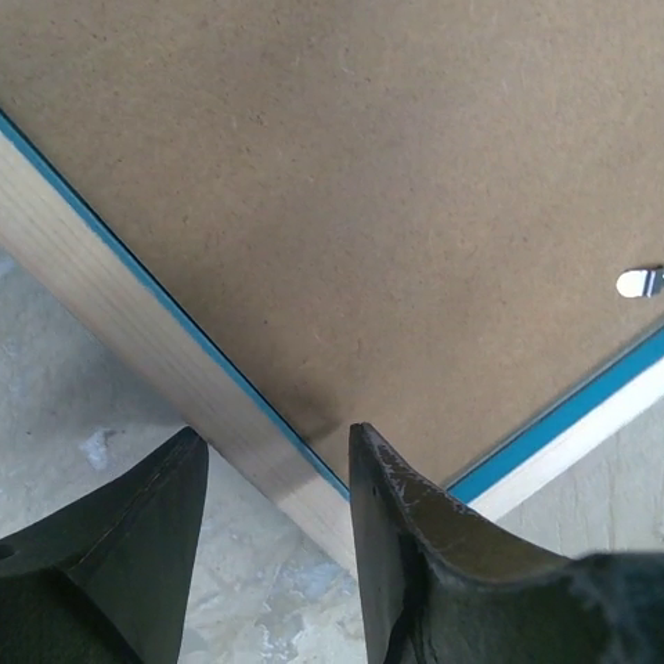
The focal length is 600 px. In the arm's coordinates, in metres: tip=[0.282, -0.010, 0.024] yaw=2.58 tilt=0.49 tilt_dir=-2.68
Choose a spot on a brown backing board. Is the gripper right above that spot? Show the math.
Brown backing board: pixel (389, 176)
Going straight down, the gripper lands at: (278, 437)
Gap right in the picture ≈ 0.027 m
Gap up in the picture ≈ 0.062 m
Picture right, in the arm's axes = (cos(yaw), sin(yaw)) = (cos(2.58), sin(2.58)) = (-0.846, 0.533)
Picture up, in the arm's axes = (-sin(yaw), cos(yaw)) = (-0.533, -0.846)
Move = gap right × picture right + gap up × picture up = 0.027 × (-0.846, 0.533) + 0.062 × (-0.533, -0.846) = (-0.056, -0.038) m
Goal = tip + move = (0.282, -0.010) + (-0.056, -0.038) = (0.226, -0.048) m
Length of the move = √((-0.056)² + (-0.038)²) = 0.068 m
Lined up (within 0.02 m)? 0.068 ≥ 0.02, so no
